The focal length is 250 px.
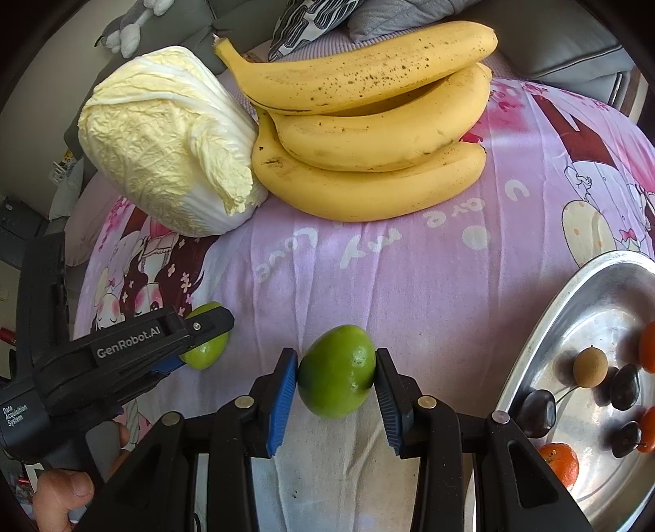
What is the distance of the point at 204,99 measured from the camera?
9.9 cm

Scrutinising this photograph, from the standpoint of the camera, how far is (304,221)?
0.610 feet

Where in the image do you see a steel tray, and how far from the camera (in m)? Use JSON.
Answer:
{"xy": [532, 348], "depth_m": 0.088}

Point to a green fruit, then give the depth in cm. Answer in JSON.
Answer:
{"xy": [337, 370], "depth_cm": 10.4}

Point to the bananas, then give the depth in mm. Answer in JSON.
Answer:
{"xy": [369, 135], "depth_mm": 123}

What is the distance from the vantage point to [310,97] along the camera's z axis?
11.1cm

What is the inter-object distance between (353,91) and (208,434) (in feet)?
0.567

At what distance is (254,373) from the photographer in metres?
0.167

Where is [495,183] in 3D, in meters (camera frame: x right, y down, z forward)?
(0.123, -0.079, 0.149)

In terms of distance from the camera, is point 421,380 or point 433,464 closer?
point 433,464

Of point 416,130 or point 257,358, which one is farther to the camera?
point 257,358

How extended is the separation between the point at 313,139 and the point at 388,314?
11.4 centimetres

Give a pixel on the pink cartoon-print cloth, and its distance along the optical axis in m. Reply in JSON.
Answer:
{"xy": [409, 278], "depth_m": 0.150}

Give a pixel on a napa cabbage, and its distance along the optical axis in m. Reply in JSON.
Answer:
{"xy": [164, 139], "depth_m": 0.094}

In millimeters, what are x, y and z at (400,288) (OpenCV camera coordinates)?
(42, 0, 150)

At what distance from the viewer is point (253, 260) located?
0.632 feet

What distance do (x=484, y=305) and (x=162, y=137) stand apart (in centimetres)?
20.3

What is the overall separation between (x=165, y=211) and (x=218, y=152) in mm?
72

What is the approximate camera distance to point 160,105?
0.261 feet

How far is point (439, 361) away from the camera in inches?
5.10

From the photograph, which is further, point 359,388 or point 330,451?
point 330,451

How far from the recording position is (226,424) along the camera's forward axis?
0.066 m
